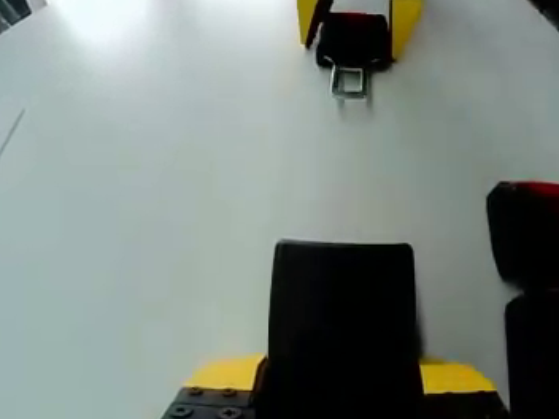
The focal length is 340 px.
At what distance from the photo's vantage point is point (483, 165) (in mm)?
155

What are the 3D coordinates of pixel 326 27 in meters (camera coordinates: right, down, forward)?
(0.029, -0.126, 0.207)

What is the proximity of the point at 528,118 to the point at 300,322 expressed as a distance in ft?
0.630

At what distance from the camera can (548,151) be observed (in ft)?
0.503

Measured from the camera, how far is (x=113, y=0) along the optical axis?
14.99 inches

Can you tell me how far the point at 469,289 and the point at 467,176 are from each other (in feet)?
0.201

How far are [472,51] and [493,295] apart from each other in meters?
0.189

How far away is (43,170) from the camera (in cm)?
19.9

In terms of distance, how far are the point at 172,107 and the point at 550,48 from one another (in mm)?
323

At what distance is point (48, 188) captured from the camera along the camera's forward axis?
0.190m

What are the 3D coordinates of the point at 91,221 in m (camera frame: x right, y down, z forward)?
(-0.108, 0.008, 0.171)

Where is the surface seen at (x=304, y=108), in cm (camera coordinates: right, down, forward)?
(1.3, -5.9, 19.0)

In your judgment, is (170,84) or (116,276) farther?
(170,84)

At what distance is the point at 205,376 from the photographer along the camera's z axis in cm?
9.2

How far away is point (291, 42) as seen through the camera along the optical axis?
22.9 cm

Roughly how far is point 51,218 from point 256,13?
23.2 centimetres

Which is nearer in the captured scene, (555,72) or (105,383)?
(105,383)

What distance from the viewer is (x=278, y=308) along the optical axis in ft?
0.333

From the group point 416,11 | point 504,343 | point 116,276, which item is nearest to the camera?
point 504,343

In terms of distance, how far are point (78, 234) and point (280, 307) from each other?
0.135 metres

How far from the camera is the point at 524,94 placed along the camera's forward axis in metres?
0.178

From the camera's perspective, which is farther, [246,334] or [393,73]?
[393,73]

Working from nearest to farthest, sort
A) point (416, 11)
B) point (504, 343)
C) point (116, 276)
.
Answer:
point (504, 343) < point (116, 276) < point (416, 11)
